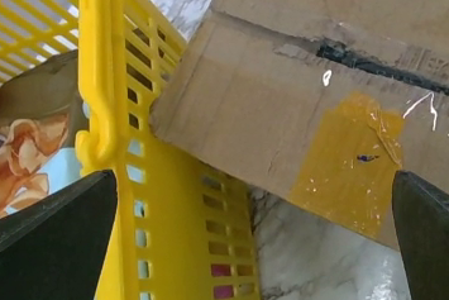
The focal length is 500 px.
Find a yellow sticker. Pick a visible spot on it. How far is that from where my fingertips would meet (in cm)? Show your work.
Where the fingertips would meet: at (251, 182), depth ≈ 14.9 cm
Yellow sticker: at (352, 161), depth ≈ 23.9 cm
Ahead = object depth − fingertip depth = 23.9 − 14.9 = 9.0 cm
Right of the fingertips ≈ 4.5 cm
Down from the fingertips ≈ 0.1 cm
Total distance = √(ahead² + right² + down²) = √(9.0² + 4.5² + 0.1²) = 10.1 cm
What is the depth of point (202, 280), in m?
0.312
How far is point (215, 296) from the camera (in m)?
0.333
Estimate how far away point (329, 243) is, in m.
0.414
